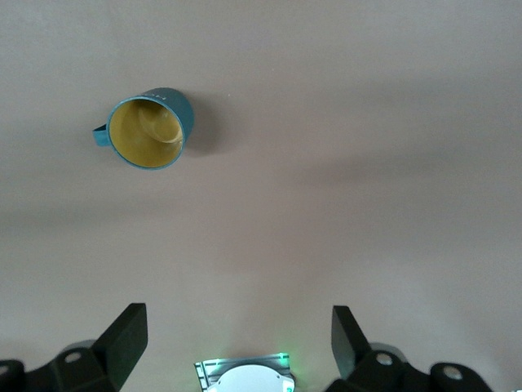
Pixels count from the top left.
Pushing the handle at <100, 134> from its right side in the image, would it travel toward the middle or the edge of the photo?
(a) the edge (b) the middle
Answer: (a)
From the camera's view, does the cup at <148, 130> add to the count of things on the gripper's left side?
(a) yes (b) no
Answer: (a)
